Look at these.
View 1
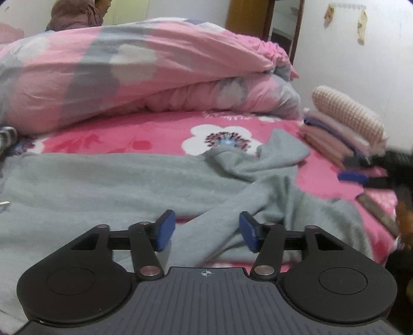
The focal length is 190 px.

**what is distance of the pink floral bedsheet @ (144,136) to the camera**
47.2 cm

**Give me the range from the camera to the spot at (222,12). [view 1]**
193.2 cm

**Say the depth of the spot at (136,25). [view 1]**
38.6 cm

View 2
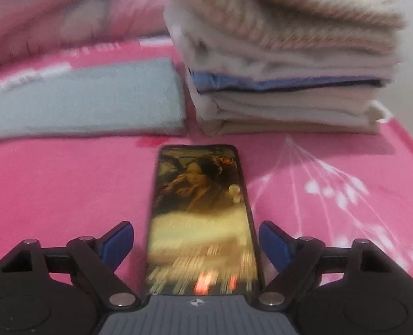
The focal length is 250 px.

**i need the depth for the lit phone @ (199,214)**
17.5 cm

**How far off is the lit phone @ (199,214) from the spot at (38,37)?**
65.0 cm

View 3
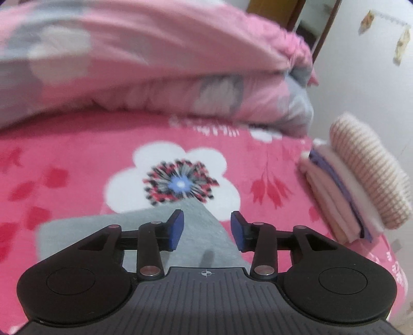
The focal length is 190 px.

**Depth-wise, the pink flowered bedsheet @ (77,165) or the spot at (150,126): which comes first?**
The pink flowered bedsheet @ (77,165)

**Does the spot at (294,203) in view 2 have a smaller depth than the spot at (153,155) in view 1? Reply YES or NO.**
YES

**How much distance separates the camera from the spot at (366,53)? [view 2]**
19.4 cm

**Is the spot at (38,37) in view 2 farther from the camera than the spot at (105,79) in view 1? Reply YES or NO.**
YES

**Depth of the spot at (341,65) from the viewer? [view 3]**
121.4 cm

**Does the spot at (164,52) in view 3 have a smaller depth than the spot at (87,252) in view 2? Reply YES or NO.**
NO

